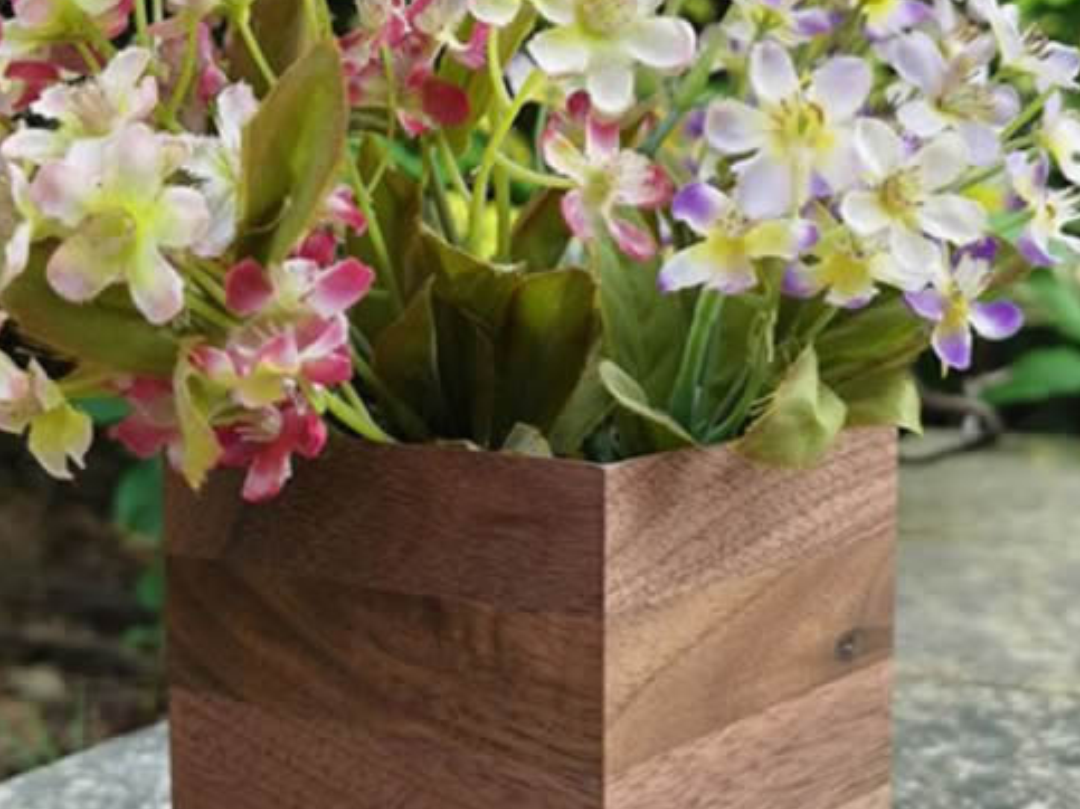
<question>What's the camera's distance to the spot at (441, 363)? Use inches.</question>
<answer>17.5 inches</answer>
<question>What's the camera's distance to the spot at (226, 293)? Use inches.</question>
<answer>15.5 inches</answer>
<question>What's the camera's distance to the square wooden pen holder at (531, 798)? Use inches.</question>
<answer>16.9 inches</answer>
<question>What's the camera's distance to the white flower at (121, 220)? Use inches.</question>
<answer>15.0 inches</answer>
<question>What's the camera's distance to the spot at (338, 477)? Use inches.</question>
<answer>17.1 inches</answer>
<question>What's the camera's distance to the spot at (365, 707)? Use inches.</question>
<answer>17.4 inches</answer>
